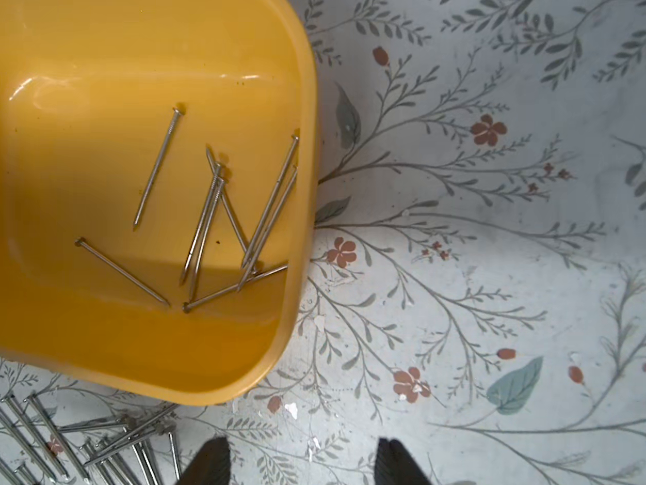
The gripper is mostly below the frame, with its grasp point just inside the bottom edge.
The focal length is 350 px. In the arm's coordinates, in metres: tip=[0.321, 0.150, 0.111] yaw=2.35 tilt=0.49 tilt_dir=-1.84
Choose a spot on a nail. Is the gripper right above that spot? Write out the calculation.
Nail: at (81, 243)
Where the gripper would land: (356, 348)
Error right in the image ≈ -0.181 m
Error up in the image ≈ 0.052 m
Image right, in the arm's axes = (cos(yaw), sin(yaw)) = (cos(2.35), sin(2.35)) = (-0.703, 0.711)
Image up, in the arm's axes = (-sin(yaw), cos(yaw)) = (-0.711, -0.703)
Move = error right · image right + error up · image up = -0.181 · (-0.703, 0.711) + 0.052 · (-0.711, -0.703) = (0.090, -0.165) m
Goal = tip + move = (0.321, 0.150) + (0.090, -0.165) = (0.411, -0.015) m
Distance to move = √(0.090² + (-0.165)²) = 0.188 m
Lined up (within 0.02 m)? 0.188 ≥ 0.02, so no
